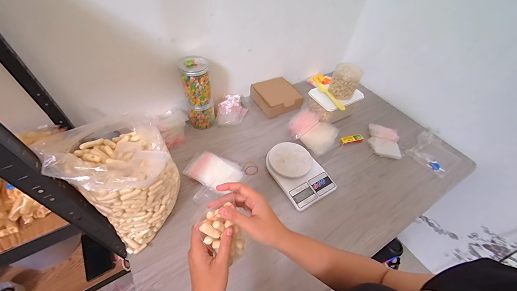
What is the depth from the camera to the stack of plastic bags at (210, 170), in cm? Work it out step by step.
Edges: (195, 156), (240, 181)
Real span across the line of sight: about 15.8 cm
Span in pixels = sqrt((240 - 195)^2 + (181 - 156)^2) = 51 px
Focal length: about 220 px
Distance from the camera = focal length * real span / span in pixels = 220 * 15.8 / 51 = 68.2 cm
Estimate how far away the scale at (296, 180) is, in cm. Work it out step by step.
Edges: (276, 144), (318, 201)
Real span across the line of sight: about 22.1 cm
Span in pixels = sqrt((318 - 276)^2 + (201 - 144)^2) = 71 px
Distance from the camera = focal length * real span / span in pixels = 220 * 22.1 / 71 = 68.5 cm
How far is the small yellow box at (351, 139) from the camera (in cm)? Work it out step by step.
Edges: (339, 141), (363, 137)
Real span across the line of sight: about 8.8 cm
Span in pixels = sqrt((363 - 339)^2 + (141 - 137)^2) = 24 px
Distance from the camera = focal length * real span / span in pixels = 220 * 8.8 / 24 = 80.7 cm
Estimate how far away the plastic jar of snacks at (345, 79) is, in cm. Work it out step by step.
Edges: (353, 63), (336, 98)
Real span across the line of sight: about 14.3 cm
Span in pixels = sqrt((353 - 336)^2 + (98 - 63)^2) = 39 px
Distance from the camera = focal length * real span / span in pixels = 220 * 14.3 / 39 = 80.7 cm
